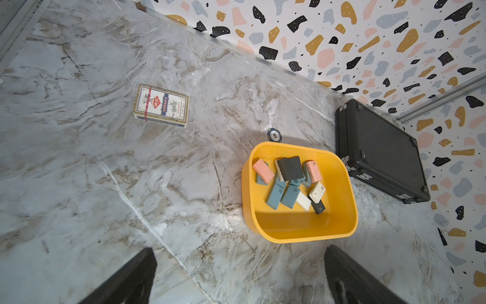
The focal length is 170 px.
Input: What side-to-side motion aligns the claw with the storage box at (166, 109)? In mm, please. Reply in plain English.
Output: With respect to the gripper tips, the lateral displacement of the storage box at (166, 109) is 135 mm to the left.
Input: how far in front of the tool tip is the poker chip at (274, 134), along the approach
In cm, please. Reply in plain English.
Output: Moving straight along its axis, the tool tip reaches the level of the poker chip at (274, 134) after 33.0 cm.
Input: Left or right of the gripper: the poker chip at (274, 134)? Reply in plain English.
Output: Measured against the claw, the poker chip at (274, 134) lies right.
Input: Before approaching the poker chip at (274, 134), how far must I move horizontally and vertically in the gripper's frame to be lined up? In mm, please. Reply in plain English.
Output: The in-plane displacement from the gripper axis to the poker chip at (274, 134) amounts to 82 mm to the right and 52 mm down.
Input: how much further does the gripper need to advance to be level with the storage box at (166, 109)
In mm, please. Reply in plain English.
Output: In the gripper's forward direction, the gap from the tips to the storage box at (166, 109) measures 253 mm.
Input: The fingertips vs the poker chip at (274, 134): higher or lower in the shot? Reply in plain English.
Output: In the shot, the fingertips appear lower than the poker chip at (274, 134).
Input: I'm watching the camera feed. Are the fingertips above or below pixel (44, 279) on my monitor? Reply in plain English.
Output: In the picture, the fingertips are above pixel (44, 279).
